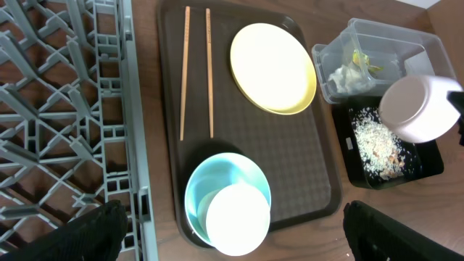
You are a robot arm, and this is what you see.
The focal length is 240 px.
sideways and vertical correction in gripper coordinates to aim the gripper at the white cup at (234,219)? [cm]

0.1 centimetres to the right / 12.6 centimetres down.

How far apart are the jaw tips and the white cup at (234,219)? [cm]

17.1 centimetres.

